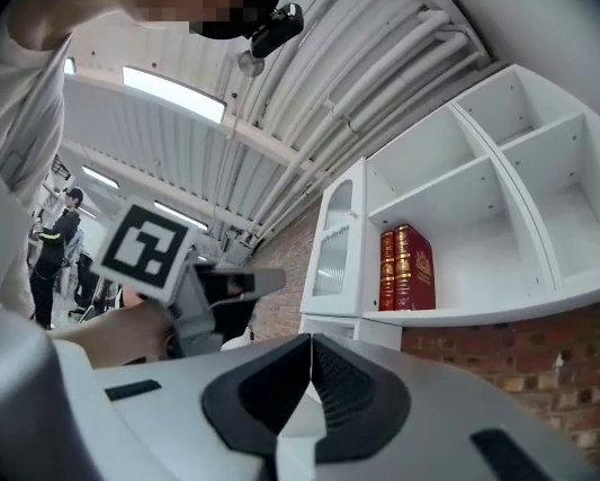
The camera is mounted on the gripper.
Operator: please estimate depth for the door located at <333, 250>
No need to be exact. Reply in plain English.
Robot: The range from the camera to the door located at <333, 250> is 63 centimeters.
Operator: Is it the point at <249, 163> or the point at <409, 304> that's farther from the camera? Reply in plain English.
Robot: Depth comparison of the point at <249, 163> and the point at <409, 304>: the farther is the point at <249, 163>.
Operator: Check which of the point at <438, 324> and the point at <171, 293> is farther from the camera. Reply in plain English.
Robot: Between the point at <171, 293> and the point at <438, 324>, the one that lies farther from the camera is the point at <438, 324>.
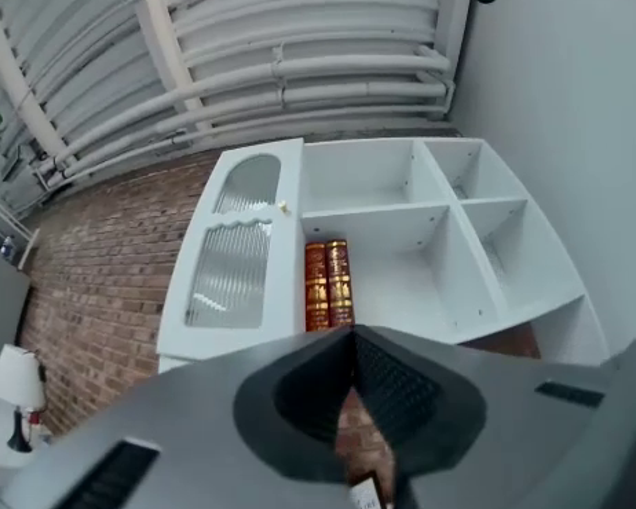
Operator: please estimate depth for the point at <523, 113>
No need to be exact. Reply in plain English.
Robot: The range from the camera to the point at <523, 113> is 54 centimeters.
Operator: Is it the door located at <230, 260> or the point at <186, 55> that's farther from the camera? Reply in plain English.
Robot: Depth comparison of the door located at <230, 260> and the point at <186, 55>: the farther is the point at <186, 55>.
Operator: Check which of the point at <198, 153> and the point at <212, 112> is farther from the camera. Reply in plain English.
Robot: Between the point at <212, 112> and the point at <198, 153>, the one that lies farther from the camera is the point at <198, 153>.
